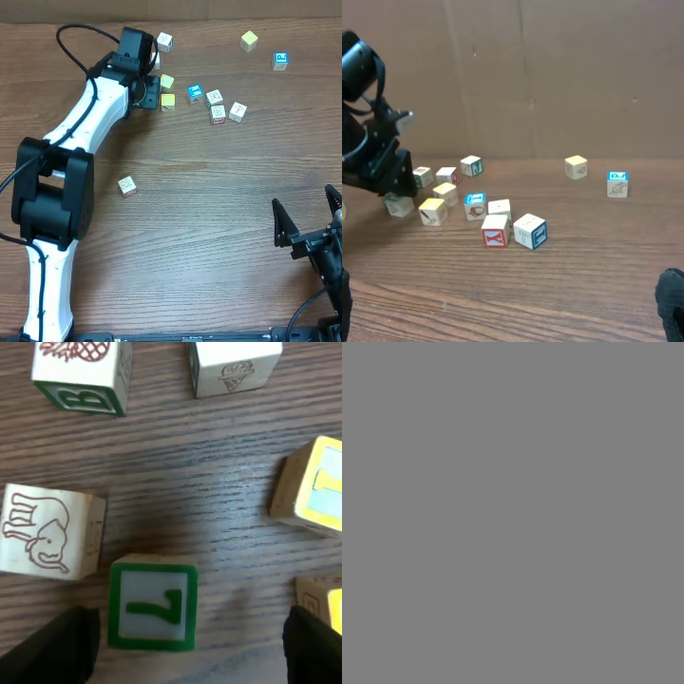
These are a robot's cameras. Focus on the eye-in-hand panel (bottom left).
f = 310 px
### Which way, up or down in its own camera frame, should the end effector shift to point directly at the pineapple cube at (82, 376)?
Camera frame says up.

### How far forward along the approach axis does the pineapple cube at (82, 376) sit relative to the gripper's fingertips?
4.9cm or so.

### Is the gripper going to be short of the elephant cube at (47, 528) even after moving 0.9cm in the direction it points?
Yes.

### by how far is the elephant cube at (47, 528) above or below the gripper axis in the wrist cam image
Roughly 2.1cm up.

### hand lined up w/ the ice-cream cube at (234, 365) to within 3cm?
No.

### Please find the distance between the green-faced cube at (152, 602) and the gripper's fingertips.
About 1.2cm.

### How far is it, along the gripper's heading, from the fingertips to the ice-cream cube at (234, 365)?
Estimated 5.4cm.

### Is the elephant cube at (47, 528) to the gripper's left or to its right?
Going by the photo, left.

